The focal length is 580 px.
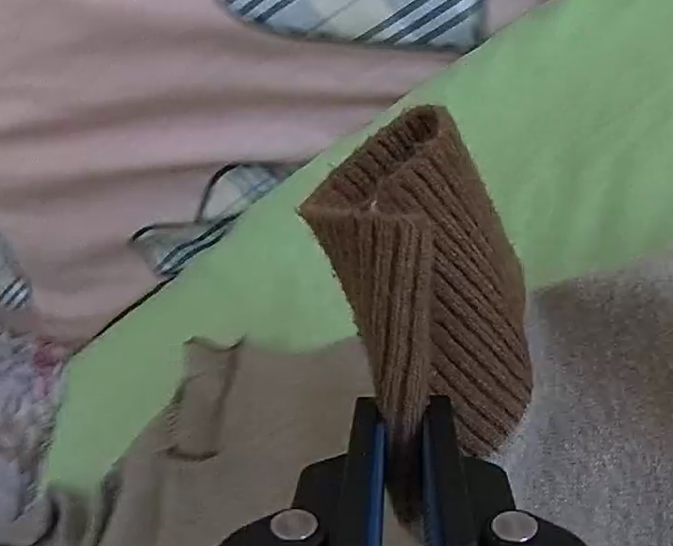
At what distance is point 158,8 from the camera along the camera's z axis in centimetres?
37.5

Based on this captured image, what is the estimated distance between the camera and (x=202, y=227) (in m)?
0.52

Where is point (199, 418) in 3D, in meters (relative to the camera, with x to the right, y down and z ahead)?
(-0.100, 0.105, 0.401)

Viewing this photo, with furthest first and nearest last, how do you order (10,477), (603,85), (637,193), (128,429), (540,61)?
1. (10,477)
2. (128,429)
3. (540,61)
4. (603,85)
5. (637,193)

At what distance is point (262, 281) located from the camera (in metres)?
0.46

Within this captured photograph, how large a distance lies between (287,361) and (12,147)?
34.3 centimetres

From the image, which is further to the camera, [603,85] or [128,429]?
[128,429]

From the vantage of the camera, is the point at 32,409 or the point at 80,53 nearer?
the point at 80,53

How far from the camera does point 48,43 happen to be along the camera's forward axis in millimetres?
404

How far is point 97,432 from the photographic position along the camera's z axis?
1.867ft

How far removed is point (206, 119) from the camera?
0.44 metres

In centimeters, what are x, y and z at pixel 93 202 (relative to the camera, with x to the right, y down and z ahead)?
(-23.0, -6.5, 50.9)

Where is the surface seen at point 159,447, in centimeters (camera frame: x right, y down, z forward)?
(-14.2, 13.8, 42.9)

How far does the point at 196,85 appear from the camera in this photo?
0.41m

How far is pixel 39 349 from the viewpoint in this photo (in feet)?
2.39

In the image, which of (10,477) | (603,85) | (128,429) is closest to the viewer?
(603,85)

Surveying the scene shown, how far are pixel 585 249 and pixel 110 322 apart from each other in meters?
0.55

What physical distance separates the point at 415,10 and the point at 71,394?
2.006ft

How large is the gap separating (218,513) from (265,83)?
0.30 metres

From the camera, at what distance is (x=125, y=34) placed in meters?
0.39

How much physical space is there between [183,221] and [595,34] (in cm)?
38.1

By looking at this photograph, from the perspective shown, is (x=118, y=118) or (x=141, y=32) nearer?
(x=141, y=32)

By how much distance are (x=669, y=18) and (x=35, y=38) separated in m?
0.46
